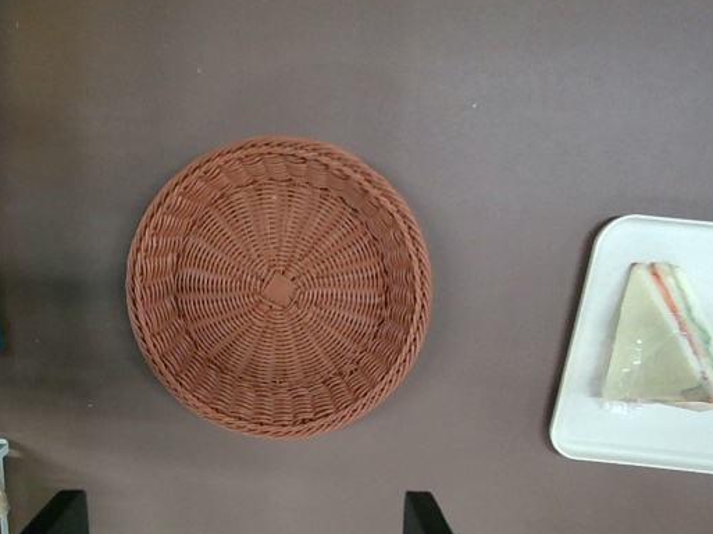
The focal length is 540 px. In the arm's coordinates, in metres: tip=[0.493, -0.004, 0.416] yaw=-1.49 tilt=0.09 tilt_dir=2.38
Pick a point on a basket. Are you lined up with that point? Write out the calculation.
Basket: pixel (280, 285)
Going straight down, the gripper lands at: (303, 288)
Gap right in the picture ~ -0.024 m
Gap up in the picture ~ 0.003 m
Picture right, in the arm's axes = (cos(yaw), sin(yaw)) = (cos(-1.49), sin(-1.49)) = (0.081, -0.997)
Picture up, in the arm's axes = (-sin(yaw), cos(yaw)) = (0.997, 0.081)
Move = gap right * picture right + gap up * picture up = -0.024 * (0.081, -0.997) + 0.003 * (0.997, 0.081) = (0.001, 0.024) m
New position = tip + move = (0.493, -0.004) + (0.001, 0.024) = (0.494, 0.020) m
Length of the move = sqrt(0.001**2 + 0.024**2) = 0.024 m
Lined up (within 0.02 m)? 0.024 >= 0.02, so no
